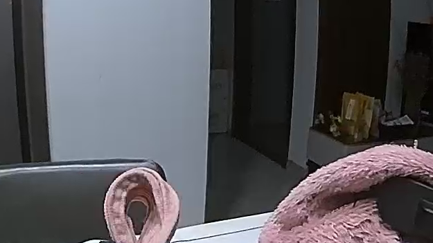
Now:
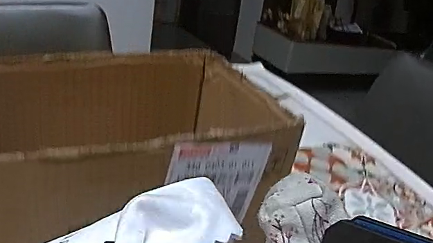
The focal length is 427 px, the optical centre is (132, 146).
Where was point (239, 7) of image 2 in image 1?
[290, 113]
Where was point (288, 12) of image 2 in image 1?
[339, 114]
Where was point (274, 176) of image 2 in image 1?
out of view
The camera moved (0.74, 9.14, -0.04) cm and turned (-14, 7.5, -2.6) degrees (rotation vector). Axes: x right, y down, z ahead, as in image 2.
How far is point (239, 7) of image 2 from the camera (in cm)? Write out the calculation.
Match in image 1: (290, 113)
Lens distortion: too large to triangulate
Estimated depth ~ 281.4 cm
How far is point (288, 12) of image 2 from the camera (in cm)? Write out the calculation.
Match in image 1: (339, 114)
Lens distortion: too large to triangulate
Estimated depth ~ 251.3 cm
